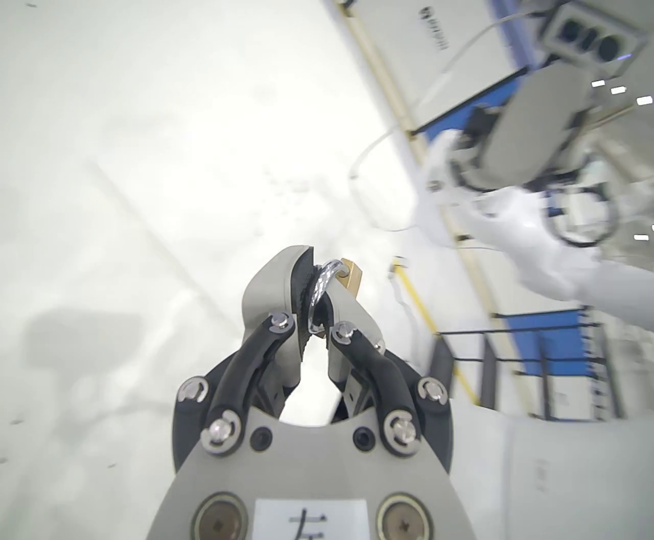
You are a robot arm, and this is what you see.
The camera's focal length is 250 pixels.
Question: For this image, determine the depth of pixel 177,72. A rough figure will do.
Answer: 24 cm

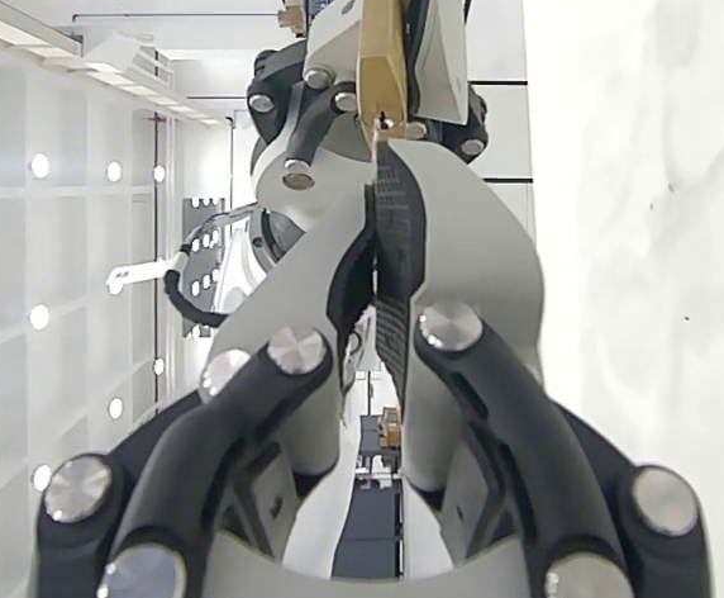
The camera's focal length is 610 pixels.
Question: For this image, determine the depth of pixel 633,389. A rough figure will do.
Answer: 38 cm

